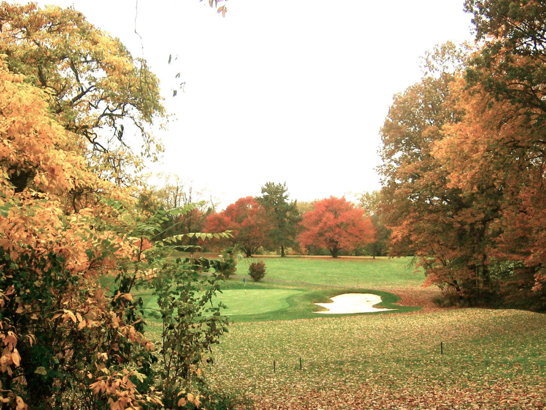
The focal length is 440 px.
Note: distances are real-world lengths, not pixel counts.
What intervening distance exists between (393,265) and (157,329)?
41.8 metres

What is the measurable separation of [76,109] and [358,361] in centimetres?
1175

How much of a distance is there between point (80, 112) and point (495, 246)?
1986 cm

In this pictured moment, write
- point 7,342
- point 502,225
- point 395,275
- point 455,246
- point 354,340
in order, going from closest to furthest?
point 7,342, point 354,340, point 502,225, point 455,246, point 395,275

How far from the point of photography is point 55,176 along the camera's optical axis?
7.06m

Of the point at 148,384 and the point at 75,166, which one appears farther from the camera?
the point at 75,166

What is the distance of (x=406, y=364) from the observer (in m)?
10.5

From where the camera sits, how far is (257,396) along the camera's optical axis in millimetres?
8050

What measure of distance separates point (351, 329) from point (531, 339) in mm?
6392

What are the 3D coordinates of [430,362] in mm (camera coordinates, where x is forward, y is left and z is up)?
(10430, -3655, -3673)

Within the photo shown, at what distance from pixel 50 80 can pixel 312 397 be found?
489 inches

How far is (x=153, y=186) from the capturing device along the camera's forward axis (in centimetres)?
1587

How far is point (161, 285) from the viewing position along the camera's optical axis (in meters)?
4.94

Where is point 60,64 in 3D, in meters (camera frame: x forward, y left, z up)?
(14.99, 7.24, 4.79)

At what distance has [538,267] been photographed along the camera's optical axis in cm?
2042

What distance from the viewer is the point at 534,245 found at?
17.8 meters

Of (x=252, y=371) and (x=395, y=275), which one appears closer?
(x=252, y=371)

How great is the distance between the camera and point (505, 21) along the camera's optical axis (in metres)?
12.7

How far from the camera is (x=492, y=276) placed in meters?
25.2

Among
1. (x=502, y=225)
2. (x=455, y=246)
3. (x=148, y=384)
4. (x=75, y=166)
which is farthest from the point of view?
(x=455, y=246)

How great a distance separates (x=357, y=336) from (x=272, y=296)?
14393 millimetres

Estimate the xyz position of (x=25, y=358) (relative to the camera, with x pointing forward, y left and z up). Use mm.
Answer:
(4019, 2266, -1400)

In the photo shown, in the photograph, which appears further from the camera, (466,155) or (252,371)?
(466,155)
